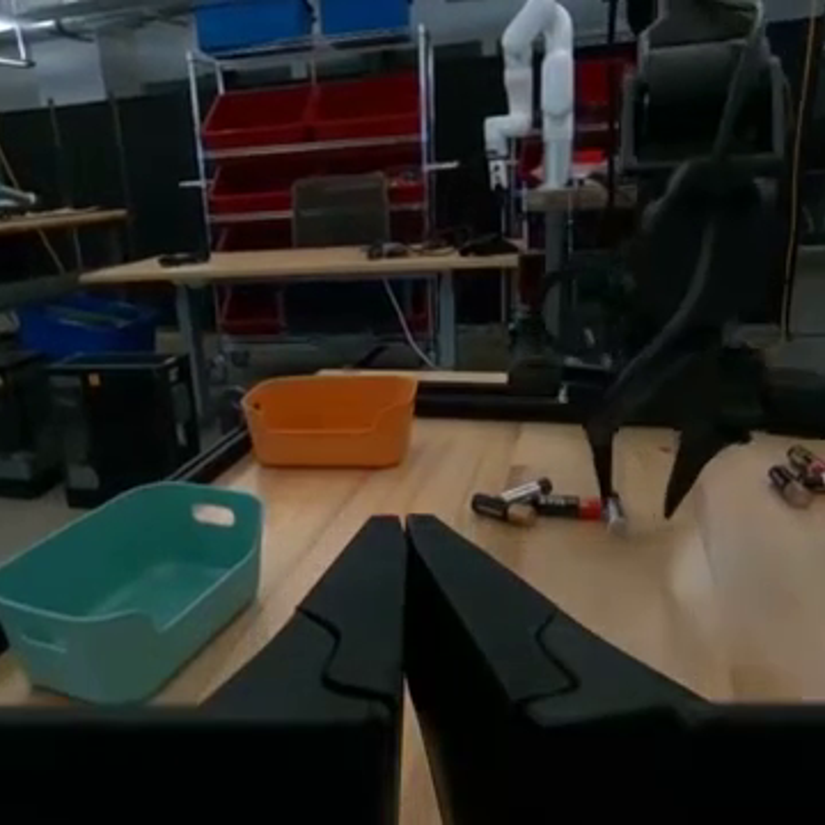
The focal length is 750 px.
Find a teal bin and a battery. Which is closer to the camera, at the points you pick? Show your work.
Teal bin: pixel (124, 592), depth ≈ 47.3 cm
Battery: pixel (512, 512), depth ≈ 54.1 cm
Depths: 47.3 < 54.1
Closer to the camera: teal bin
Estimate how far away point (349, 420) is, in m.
0.728
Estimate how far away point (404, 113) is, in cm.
359.7
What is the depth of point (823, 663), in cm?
36.7
